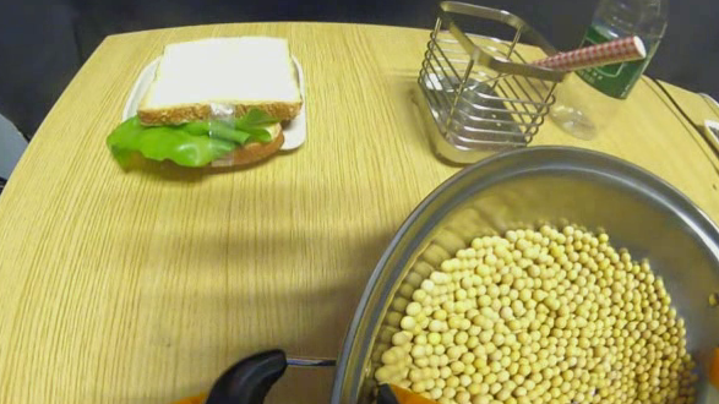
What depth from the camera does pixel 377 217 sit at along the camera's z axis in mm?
233

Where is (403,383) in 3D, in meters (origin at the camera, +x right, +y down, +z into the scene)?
(0.022, 0.091, 0.156)

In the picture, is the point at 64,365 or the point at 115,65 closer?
the point at 64,365

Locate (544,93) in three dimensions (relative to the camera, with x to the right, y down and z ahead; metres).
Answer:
(0.130, -0.084, 0.241)

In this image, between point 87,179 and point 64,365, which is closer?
point 64,365

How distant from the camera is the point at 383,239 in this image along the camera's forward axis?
8.80 inches

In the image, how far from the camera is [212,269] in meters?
0.193

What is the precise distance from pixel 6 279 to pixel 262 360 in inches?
6.96

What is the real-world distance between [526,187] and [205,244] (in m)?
0.175

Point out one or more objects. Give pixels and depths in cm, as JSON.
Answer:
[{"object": "soybeans", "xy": [544, 345], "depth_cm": 18.2}]

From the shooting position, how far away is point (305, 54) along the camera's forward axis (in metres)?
0.355

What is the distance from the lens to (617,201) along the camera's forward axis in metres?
0.200

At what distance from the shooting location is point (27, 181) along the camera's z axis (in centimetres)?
20.6

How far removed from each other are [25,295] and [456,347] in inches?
9.31

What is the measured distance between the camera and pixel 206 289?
0.607 feet

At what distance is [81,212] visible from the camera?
200 millimetres

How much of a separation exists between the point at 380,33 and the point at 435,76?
17.1 cm

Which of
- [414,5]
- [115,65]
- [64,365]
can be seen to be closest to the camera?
[64,365]
